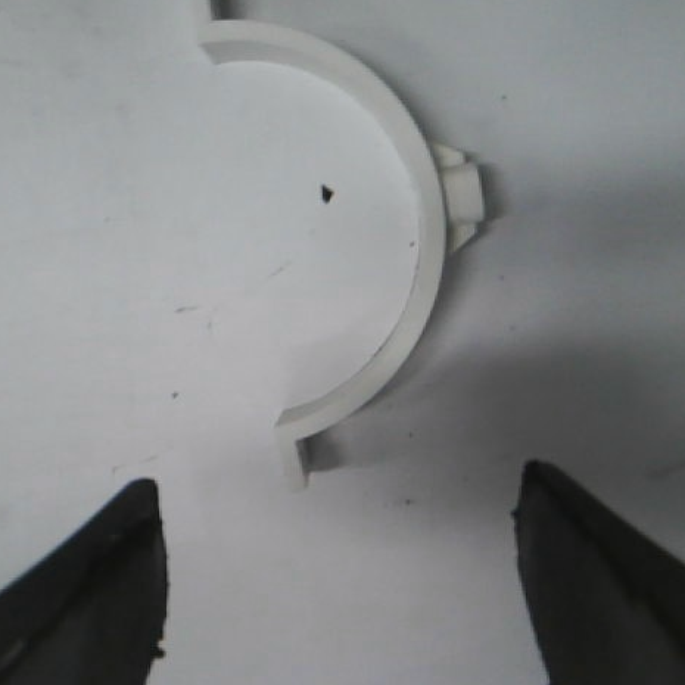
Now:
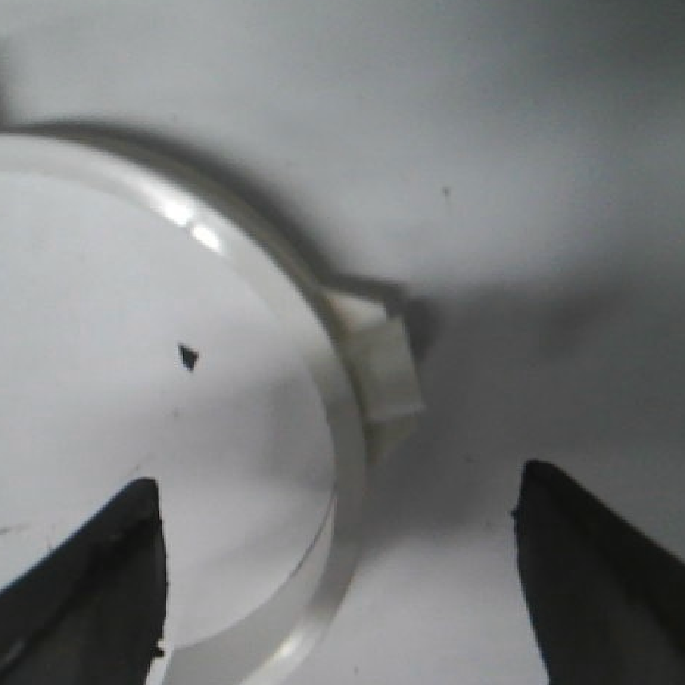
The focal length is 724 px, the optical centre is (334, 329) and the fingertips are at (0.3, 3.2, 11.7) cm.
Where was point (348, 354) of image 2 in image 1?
[442, 176]
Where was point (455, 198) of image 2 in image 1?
[510, 102]
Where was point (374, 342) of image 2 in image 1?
[459, 172]
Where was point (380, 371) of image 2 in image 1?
[459, 188]
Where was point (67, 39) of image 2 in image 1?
out of view
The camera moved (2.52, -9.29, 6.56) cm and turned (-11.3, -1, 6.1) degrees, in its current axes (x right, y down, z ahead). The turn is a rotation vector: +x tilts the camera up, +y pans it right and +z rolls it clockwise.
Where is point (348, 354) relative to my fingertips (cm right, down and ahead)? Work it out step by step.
Match in image 1: (442, 176)
Lens distortion: small
Without the rotation = (442, 176) rotated by (11.3, 1, -6.1) degrees = (437, 5)
Parallax in y = 5 - 354 = -349 px
Pixels from centre = 5 - 329 = -324 px
Depth = (focal length * move down - pixels from centre * move ahead) / parallax = (724 * (-9.29) - (-324) * 6.56) / (-349) = (-6725.96 - (-2125.44)) / (-349) = -4600.52 / (-349) = 13.2 cm
Right of the camera = (x - centre x) * depth / focal length = (348 - 334) * 13.2 / 724 = 0.3 cm
Down from the camera = (y - centre y) * depth / focal length = (354 - 329) * 13.2 / 724 = 0.5 cm
From the fingertips = (right, down, depth) - fingertips = (0.3, 0.5, 13.2) - (0.3, 3.2, 11.7) = (0.0, -2.7, 1.5) cm
Between the fingers? no
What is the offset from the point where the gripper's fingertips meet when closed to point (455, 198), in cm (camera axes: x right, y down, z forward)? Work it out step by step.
Match in image 1: (510, 102)
Lens distortion: small
Without the rotation = (510, 102) rotated by (11.3, 1, -6.1) degrees = (504, -89)
Parallax in y = -89 - 198 = -287 px
Pixels from centre = -89 - 329 = -418 px
Depth = (focal length * move down - pixels from centre * move ahead) / parallax = (724 * (-9.29) - (-418) * 6.56) / (-287) = (-6725.96 - (-2742.08)) / (-287) = -3983.88 / (-287) = 13.9 cm
Right of the camera = (x - centre x) * depth / focal length = (455 - 334) * 13.9 / 724 = 2.3 cm
Down from the camera = (y - centre y) * depth / focal length = (198 - 329) * 13.9 / 724 = -2.5 cm
From the fingertips = (right, down, depth) - fingertips = (2.3, -2.5, 13.9) - (0.3, 3.2, 11.7) = (2.0, -5.7, 2.2) cm
Between the fingers? no
